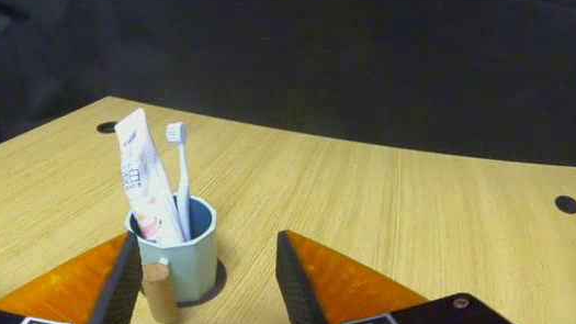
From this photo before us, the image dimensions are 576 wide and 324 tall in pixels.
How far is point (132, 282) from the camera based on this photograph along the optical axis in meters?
0.13

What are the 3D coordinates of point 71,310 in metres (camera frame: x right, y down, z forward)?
(-0.060, 0.056, 0.085)

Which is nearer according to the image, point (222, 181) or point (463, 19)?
point (463, 19)

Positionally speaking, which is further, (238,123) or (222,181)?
(238,123)

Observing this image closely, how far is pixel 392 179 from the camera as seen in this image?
0.52 m

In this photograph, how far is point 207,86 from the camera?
0.61 meters

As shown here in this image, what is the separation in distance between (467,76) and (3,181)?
0.74 meters

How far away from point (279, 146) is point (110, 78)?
404 mm

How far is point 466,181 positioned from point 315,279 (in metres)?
0.47

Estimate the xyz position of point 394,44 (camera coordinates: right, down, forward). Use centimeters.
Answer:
(15.9, -17.7, 46.2)

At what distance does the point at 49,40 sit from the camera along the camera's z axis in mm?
573

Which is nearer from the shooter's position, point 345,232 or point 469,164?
point 345,232

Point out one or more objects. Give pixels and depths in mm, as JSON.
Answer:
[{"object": "white toothpaste tube", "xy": [145, 181], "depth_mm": 256}, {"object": "wooden desk", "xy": [441, 223], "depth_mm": 430}, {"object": "wooden handle", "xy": [159, 292], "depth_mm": 248}, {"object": "pale blue cup", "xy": [187, 256], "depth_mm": 266}, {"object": "dark round coaster", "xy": [216, 288], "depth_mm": 342}]

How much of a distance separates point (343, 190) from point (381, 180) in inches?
2.53

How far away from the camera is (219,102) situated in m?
0.63

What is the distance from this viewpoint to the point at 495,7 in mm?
374

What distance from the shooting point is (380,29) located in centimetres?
44.9

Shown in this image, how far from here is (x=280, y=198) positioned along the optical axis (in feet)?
1.57
